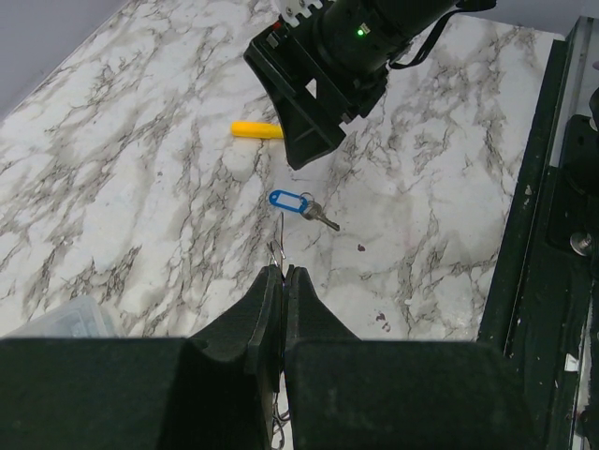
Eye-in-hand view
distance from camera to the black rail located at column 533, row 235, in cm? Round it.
41
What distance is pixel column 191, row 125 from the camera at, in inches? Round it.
20
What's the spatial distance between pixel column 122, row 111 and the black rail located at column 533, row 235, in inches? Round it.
22
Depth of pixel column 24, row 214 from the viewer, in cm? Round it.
46
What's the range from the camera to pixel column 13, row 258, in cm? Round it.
43
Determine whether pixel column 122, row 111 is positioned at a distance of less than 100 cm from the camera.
yes
